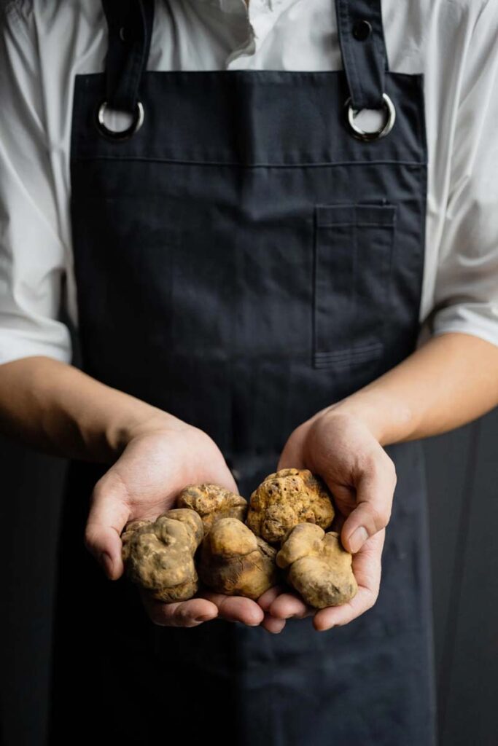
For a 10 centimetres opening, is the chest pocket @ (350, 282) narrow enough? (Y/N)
Y.
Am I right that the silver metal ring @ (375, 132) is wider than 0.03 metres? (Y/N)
Y.
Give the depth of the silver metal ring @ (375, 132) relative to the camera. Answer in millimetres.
Roughly 1174 millimetres.
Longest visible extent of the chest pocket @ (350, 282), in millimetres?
154 millimetres, roughly.
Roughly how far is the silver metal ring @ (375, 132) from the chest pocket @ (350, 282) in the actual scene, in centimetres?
approx 14.1 centimetres
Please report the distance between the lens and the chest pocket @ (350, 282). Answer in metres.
The chest pocket @ (350, 282) sits about 1.211 metres away.
